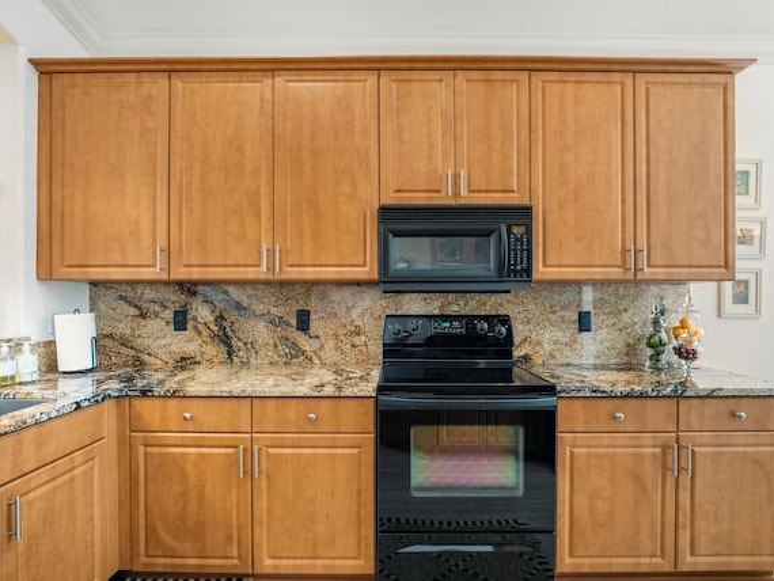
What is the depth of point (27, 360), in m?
2.094
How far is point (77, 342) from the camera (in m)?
2.314
